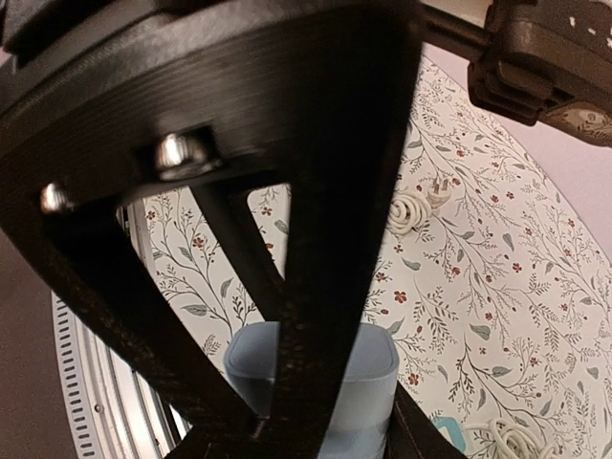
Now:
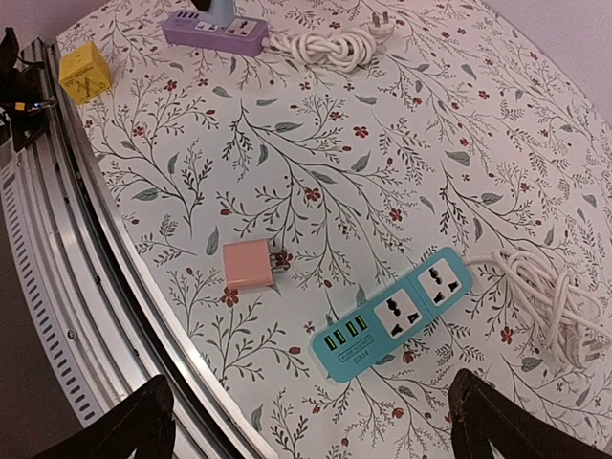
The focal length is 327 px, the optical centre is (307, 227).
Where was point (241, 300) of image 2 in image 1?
hidden
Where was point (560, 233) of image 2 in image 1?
[557, 405]
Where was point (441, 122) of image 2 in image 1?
[472, 295]
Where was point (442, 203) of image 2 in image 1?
[456, 373]
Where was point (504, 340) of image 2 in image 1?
out of view
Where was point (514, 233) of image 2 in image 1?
[514, 404]
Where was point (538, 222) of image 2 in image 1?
[538, 394]
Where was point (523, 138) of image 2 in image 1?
[543, 313]
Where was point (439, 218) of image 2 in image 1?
[450, 386]
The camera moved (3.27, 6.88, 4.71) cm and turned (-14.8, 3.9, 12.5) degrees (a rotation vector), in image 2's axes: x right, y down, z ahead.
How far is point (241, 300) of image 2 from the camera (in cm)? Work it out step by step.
Same point in image 1: hidden, so can't triangulate
Depth ~ 30.2 cm
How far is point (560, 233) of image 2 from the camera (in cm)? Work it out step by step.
Same point in image 1: (557, 405)
Lens distortion: too large to triangulate
Depth ~ 32.5 cm
